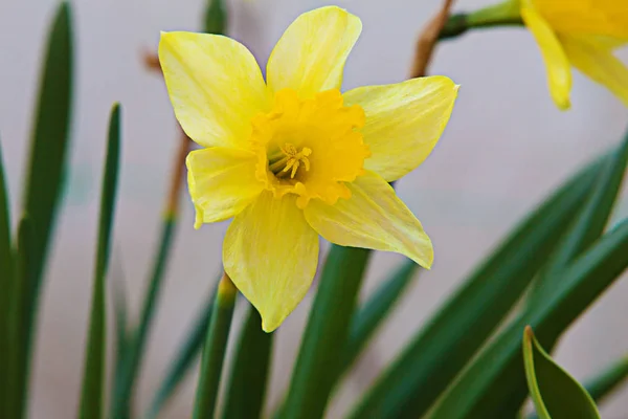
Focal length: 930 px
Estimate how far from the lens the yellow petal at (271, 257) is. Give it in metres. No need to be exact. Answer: 0.22 metres.
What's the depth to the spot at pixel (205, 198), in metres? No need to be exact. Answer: 0.21 metres.
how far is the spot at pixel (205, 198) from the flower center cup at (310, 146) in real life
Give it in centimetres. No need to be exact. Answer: 4 centimetres.
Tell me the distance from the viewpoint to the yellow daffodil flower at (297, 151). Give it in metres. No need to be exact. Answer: 0.24 metres.
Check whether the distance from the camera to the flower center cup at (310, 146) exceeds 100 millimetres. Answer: Yes.
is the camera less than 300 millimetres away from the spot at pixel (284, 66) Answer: Yes.
